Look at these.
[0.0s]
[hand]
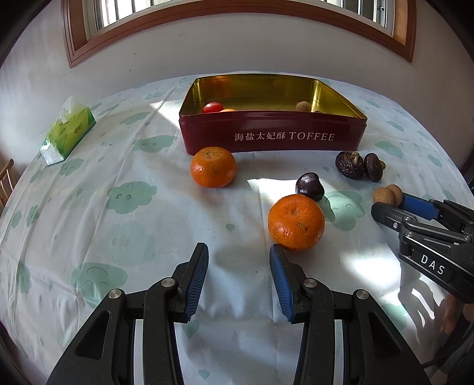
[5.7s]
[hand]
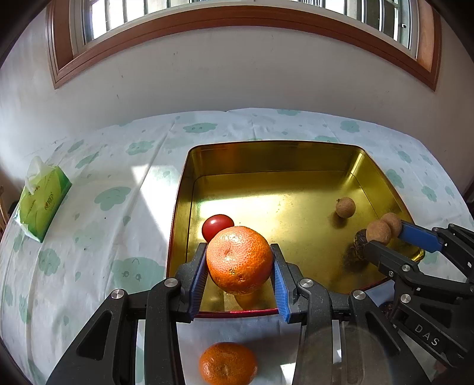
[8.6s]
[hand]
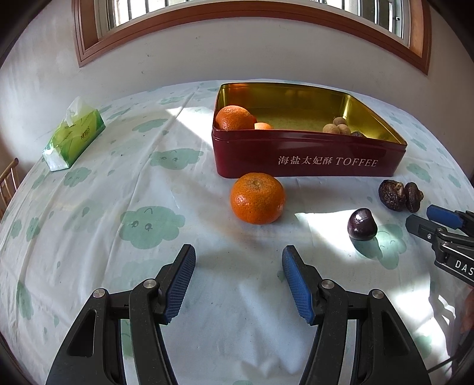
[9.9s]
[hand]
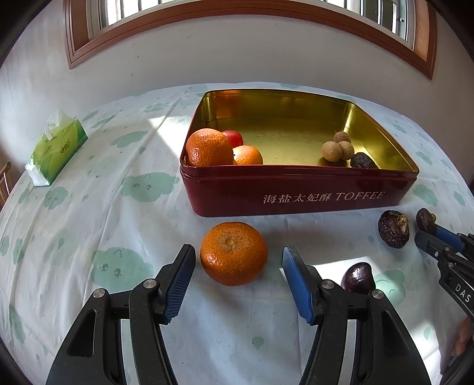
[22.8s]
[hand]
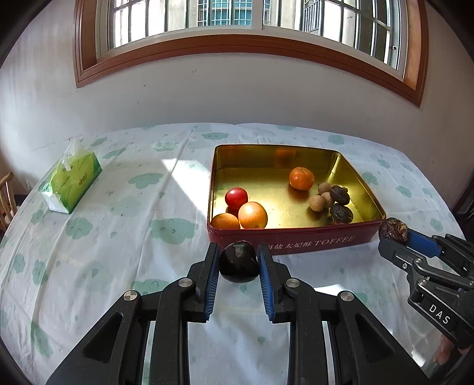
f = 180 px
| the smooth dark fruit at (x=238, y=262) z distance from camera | 0.104 meters. |
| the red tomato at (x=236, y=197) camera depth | 0.241 meters. |
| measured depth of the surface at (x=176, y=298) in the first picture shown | 0.070 meters. |
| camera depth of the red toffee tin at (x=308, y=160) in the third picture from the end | 0.162 meters. |
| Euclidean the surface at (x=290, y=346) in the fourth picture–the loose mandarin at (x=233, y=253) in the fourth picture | 0.073 meters. |
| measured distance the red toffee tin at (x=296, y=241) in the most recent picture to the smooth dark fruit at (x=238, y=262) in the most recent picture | 0.107 meters. |
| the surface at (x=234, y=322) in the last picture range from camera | 0.150 meters. |
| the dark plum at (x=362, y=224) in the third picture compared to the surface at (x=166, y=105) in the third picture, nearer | The dark plum at (x=362, y=224) in the third picture. |
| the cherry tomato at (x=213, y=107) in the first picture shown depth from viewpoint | 0.230 meters. |
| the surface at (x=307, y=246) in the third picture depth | 0.129 meters. |
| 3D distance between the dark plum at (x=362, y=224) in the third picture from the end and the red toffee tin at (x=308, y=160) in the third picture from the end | 0.078 meters. |
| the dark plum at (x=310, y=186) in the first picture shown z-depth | 0.147 meters. |
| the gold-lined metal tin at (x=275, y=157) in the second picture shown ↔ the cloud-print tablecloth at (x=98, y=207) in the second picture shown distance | 0.261 meters. |
